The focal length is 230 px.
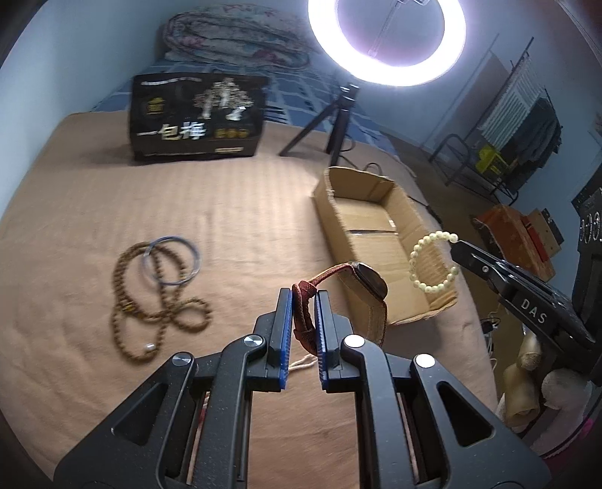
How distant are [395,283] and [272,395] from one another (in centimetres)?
24.5

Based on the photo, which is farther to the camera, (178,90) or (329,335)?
(178,90)

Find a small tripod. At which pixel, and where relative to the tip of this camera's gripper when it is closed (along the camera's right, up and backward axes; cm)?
(341, 124), offset (7.3, 24.1, -25.3)

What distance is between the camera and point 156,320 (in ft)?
0.675

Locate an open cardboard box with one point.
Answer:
(331, 196)

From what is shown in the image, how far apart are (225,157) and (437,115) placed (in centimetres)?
211.6

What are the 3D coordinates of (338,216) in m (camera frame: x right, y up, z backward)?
(0.049, 0.028, -0.303)

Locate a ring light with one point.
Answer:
[388,41]

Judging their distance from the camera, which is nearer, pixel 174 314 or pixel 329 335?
pixel 329 335

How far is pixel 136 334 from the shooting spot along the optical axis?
0.187 meters

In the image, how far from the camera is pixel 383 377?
5.4 cm

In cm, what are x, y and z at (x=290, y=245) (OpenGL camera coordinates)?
(-1.6, -1.1, -32.8)

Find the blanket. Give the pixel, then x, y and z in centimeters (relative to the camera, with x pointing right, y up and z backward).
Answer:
[226,211], at (-10.9, 3.8, -32.5)

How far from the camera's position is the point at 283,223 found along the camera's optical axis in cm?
34.7

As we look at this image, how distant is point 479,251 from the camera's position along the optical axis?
0.469 feet

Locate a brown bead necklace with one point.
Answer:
(158, 301)

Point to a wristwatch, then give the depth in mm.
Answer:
[371,283], 127 mm

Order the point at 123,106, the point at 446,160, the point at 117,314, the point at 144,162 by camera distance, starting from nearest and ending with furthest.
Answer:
the point at 117,314 < the point at 144,162 < the point at 123,106 < the point at 446,160

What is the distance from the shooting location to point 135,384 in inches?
6.11

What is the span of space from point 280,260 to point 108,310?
232 mm

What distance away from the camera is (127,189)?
0.919 feet

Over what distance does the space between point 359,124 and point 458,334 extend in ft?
2.478

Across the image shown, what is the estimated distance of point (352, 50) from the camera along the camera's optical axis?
273mm
